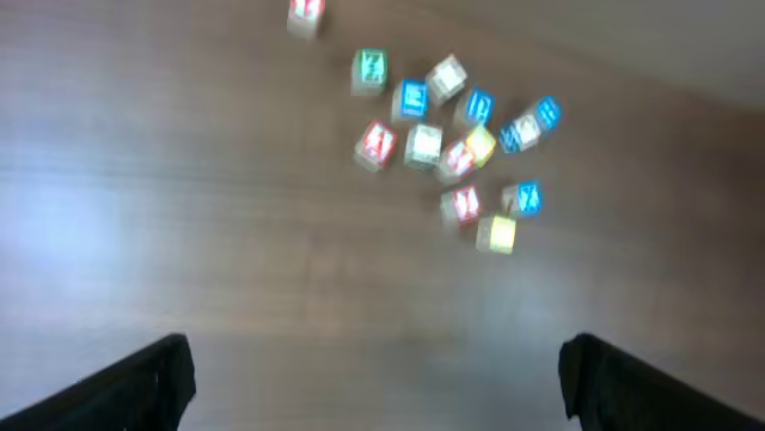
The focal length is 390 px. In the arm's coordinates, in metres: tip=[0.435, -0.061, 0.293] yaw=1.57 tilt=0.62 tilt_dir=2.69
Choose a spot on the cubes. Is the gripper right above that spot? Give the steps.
Cubes: pixel (427, 143)
Going straight down, the gripper lands at: (292, 277)
Offset right in the picture ≈ 0.133 m
Offset up in the picture ≈ 0.141 m
Picture right, in the arm's axes = (cos(yaw), sin(yaw)) = (cos(1.57), sin(1.57)) = (0.001, 1.000)
Picture up, in the arm's axes = (-sin(yaw), cos(yaw)) = (-1.000, 0.001)
Move = offset right × picture right + offset up × picture up = 0.133 × (0.001, 1.000) + 0.141 × (-1.000, 0.001) = (-0.141, 0.133) m
Target = tip + move = (0.435, -0.061) + (-0.141, 0.133) = (0.294, 0.072) m
Length of the move = √((-0.141)² + 0.133²) = 0.194 m
Lined up (within 0.02 m)? 0.194 ≥ 0.02, so no
